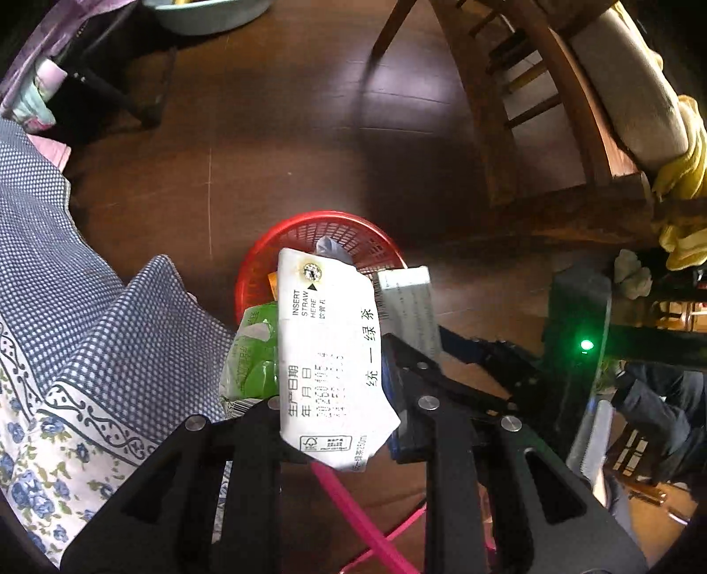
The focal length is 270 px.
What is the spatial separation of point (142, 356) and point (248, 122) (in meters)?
0.468

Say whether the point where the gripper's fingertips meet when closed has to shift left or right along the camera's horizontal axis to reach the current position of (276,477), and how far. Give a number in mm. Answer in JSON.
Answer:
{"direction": "left", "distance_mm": 18}

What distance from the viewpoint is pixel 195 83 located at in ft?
1.312

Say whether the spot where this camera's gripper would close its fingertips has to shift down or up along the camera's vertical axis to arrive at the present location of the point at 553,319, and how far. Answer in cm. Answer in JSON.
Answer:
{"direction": "up", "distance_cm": 2.0}

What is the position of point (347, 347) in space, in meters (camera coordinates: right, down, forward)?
(-0.002, 0.018, 0.075)

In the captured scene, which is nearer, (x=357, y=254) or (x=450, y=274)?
(x=357, y=254)

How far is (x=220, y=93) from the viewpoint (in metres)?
0.420

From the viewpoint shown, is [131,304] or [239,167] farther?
[239,167]

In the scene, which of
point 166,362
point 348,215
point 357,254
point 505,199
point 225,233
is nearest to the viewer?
point 166,362

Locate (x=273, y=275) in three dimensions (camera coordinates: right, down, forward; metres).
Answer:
(-0.108, -0.011, 0.356)

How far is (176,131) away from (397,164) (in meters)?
0.469

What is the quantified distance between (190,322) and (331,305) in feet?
0.896

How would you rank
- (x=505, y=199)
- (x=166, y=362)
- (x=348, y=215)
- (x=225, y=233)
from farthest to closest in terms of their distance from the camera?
(x=225, y=233) > (x=348, y=215) > (x=505, y=199) > (x=166, y=362)

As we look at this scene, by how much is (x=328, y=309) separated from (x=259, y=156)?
0.478 metres

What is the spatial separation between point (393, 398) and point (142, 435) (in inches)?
6.62

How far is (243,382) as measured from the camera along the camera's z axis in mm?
112

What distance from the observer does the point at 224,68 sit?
16.33 inches

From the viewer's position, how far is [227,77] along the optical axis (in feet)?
1.377

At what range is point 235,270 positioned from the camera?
1.462 ft

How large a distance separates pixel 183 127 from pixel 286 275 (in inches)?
22.02

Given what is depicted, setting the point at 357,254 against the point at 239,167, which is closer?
the point at 357,254

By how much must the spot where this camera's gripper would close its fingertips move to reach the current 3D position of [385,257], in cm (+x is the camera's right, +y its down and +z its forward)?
(4.0, -6.7, 20.7)

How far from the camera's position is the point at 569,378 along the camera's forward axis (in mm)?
79

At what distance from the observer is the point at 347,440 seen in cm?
6.3

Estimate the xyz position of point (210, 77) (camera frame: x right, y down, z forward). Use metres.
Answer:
(-0.318, -0.455, 0.408)

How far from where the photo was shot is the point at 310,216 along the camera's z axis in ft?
0.971

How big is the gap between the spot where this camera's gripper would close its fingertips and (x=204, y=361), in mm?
210
